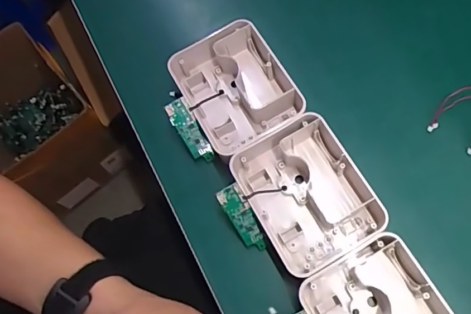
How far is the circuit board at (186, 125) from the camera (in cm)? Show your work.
Endpoints: (172, 101), (209, 161)
True size ≈ 7.2 cm
Size in pixels = sqrt((209 - 172)^2 + (161 - 101)^2) = 70 px
Focal length ≈ 430 px
Distance from the camera = focal length * true size / size in pixels = 430 * 7.2 / 70 = 44.2 cm
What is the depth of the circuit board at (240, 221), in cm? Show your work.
Endpoints: (224, 188), (262, 251)
True size ≈ 6.8 cm
Size in pixels = sqrt((262 - 224)^2 + (251 - 188)^2) = 74 px
Distance from the camera = focal length * true size / size in pixels = 430 * 6.8 / 74 = 39.5 cm
